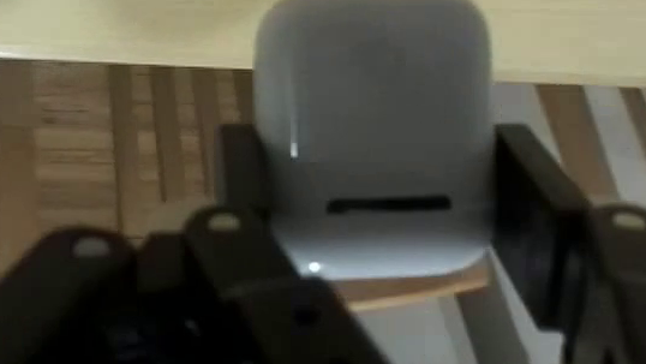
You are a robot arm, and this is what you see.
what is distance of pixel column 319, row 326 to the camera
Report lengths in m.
Pixel column 319, row 326 lies at roughly 0.098 m from the camera.
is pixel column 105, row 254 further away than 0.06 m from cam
Yes.
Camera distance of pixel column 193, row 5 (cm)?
The range from the camera to pixel column 193, row 5 is 59.2 cm.
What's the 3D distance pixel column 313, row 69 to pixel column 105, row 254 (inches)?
From pixel column 313, row 69 to pixel column 105, row 254 it is 2.1 in.
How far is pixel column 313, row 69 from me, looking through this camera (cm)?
Pixel column 313, row 69 has a depth from the camera of 15.1 cm.
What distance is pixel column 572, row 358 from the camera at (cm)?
In this image, the depth of pixel column 572, row 358 is roughly 13.5 cm.
